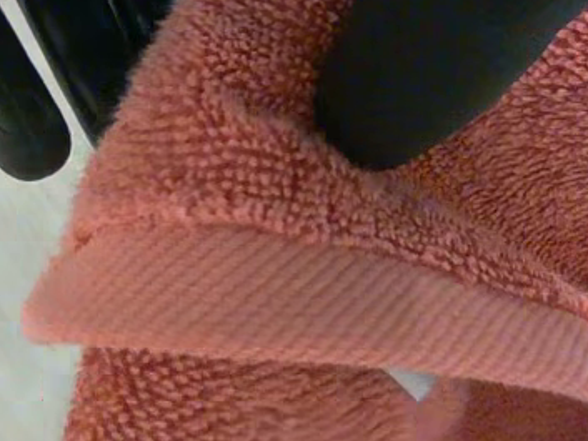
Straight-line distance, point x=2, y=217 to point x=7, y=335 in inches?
Approx. 3.8 inches
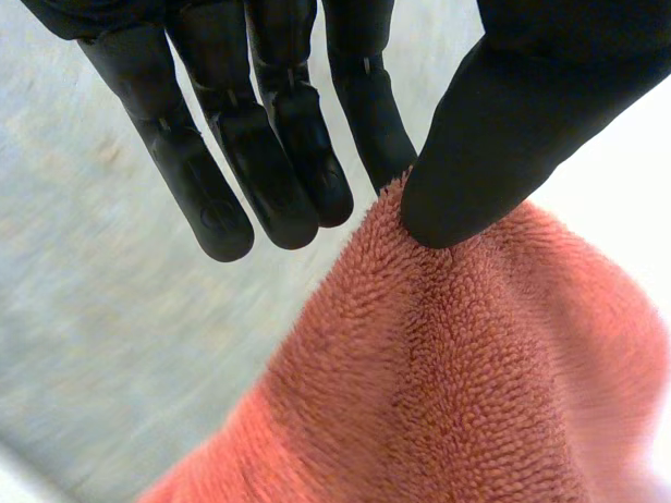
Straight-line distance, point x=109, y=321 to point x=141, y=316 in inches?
Approx. 1.4 inches
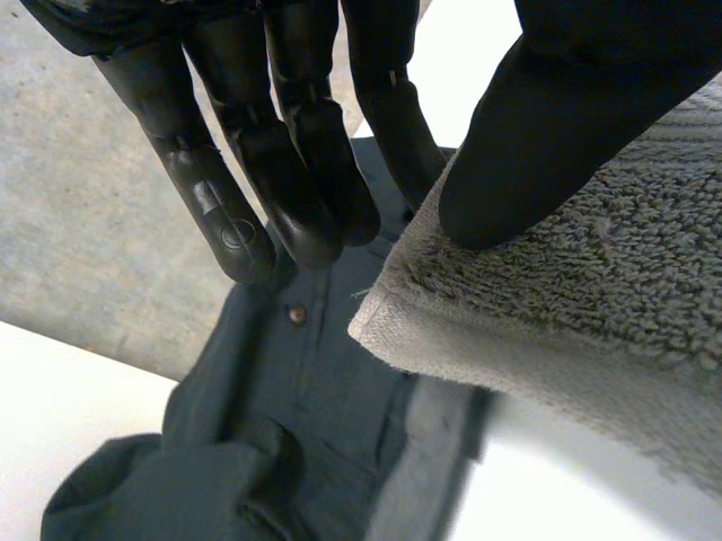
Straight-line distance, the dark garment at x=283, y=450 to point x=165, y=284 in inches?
Approx. 14.9 inches
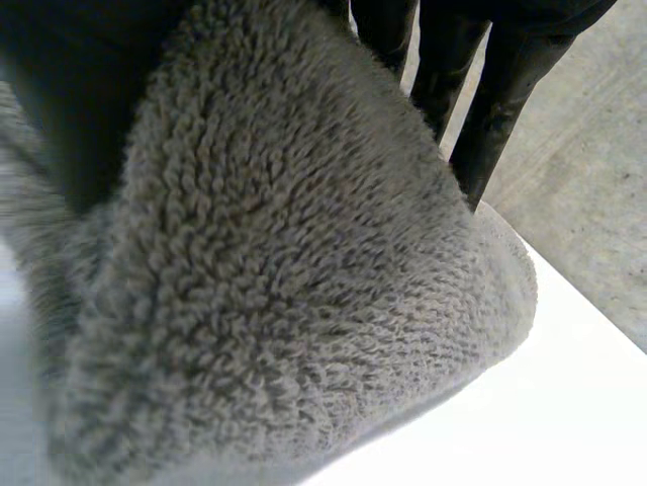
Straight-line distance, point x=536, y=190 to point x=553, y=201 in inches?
Approx. 1.2 inches
